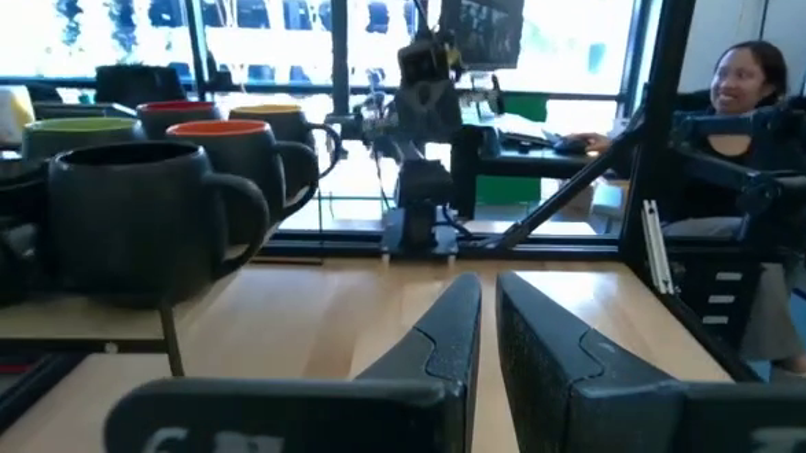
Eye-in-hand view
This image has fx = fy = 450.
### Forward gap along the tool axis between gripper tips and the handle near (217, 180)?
198 millimeters

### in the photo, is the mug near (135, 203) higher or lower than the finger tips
higher

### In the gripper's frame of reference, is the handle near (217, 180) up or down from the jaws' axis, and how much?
down: 30 millimeters

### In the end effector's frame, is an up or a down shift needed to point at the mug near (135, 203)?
down

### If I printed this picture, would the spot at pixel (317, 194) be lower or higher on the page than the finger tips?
higher

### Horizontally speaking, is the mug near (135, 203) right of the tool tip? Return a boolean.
false

